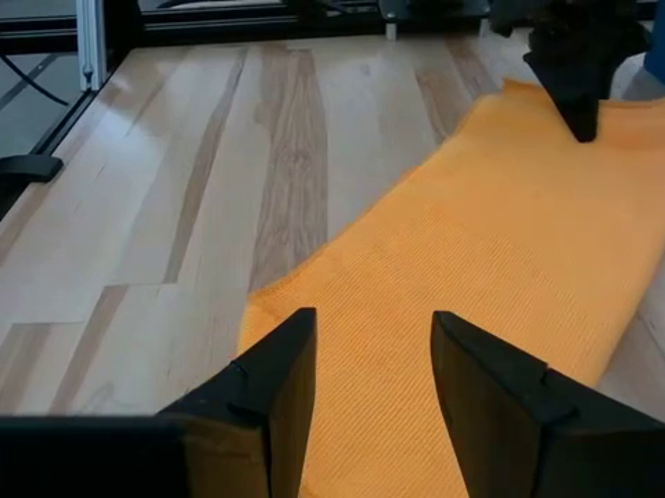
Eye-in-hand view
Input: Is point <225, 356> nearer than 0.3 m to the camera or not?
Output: yes
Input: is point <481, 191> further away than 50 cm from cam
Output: no
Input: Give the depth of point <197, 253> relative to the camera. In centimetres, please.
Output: Point <197, 253> sits about 28.5 cm away.
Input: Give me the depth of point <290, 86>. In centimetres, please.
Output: I'd estimate 44.4 cm.
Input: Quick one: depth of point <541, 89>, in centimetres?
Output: It's about 35.4 cm away.
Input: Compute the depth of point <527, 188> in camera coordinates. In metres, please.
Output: 0.304 m from the camera.
